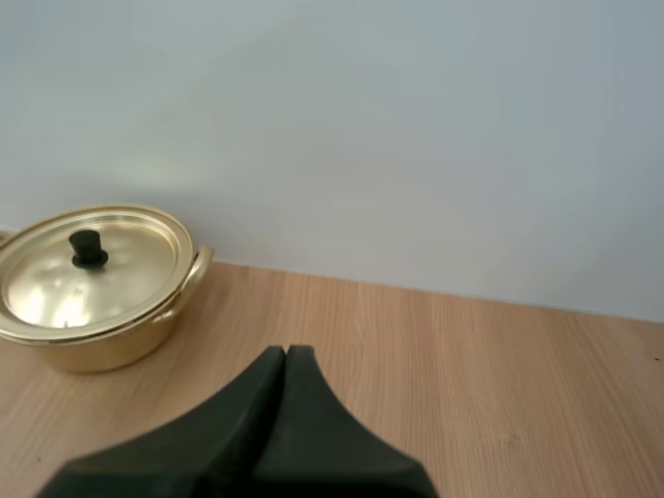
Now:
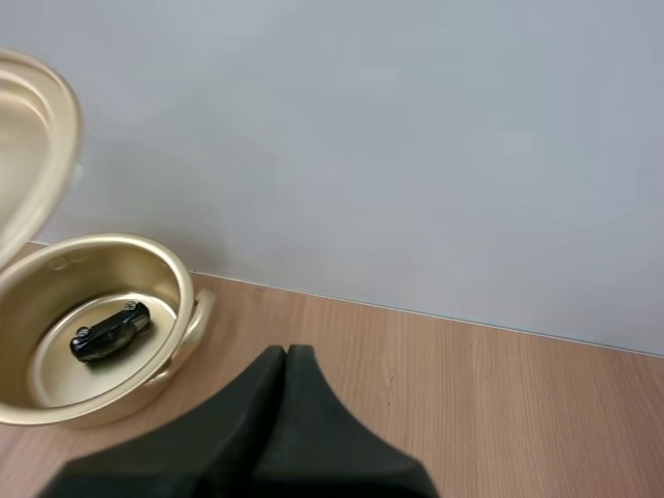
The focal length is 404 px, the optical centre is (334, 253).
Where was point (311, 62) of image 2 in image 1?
[296, 55]
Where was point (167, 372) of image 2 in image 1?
[172, 312]
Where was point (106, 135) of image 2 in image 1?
[123, 121]
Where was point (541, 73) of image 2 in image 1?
[459, 61]
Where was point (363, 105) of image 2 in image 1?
[335, 89]
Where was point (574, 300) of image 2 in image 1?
[510, 260]
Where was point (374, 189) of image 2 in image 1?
[343, 162]
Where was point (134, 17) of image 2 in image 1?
[163, 20]
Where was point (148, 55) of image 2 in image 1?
[170, 51]
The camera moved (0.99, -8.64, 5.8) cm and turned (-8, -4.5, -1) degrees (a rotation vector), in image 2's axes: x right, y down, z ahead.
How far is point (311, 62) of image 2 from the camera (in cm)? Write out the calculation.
In image 1: (296, 55)
Lens distortion: small
With the camera's turn undone = (296, 55) rotated by (8, 4.5, 1) degrees = (330, -20)
Parallax in y = -20 − 62 = -82 px
Pixels from centre = -20 − 253 = -273 px
Depth = (focal length × move down − pixels from centre × move ahead) / parallax = (404 × (-8.64) − (-273) × 5.8) / (-82) = (-3490.56 − (-1583.4)) / (-82) = -1907.16 / (-82) = 23.3 cm
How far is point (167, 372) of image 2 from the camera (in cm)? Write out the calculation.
In image 1: (172, 312)
Lens distortion: small
With the camera's turn undone = (172, 312) rotated by (8, 4.5, 1) degrees = (209, 252)
Parallax in y = 252 − 372 = -120 px
Pixels from centre = 252 − 253 = -1 px
Depth = (focal length × move down − pixels from centre × move ahead) / parallax = (404 × (-8.64) − (-1) × 5.8) / (-120) = (-3490.56 − (-5.8)) / (-120) = -3484.76 / (-120) = 29.0 cm
